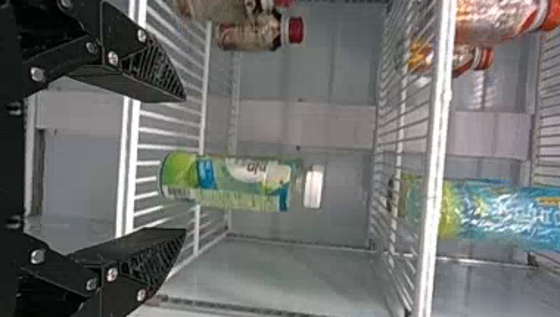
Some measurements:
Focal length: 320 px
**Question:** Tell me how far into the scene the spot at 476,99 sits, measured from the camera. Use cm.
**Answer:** About 59.9 cm

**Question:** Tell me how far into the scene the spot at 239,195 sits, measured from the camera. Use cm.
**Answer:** About 34.9 cm

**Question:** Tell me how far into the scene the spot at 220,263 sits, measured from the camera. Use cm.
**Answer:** About 48.5 cm

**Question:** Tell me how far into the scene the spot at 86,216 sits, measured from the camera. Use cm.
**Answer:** About 69.7 cm

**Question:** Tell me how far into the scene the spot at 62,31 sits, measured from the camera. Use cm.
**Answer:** About 11.6 cm

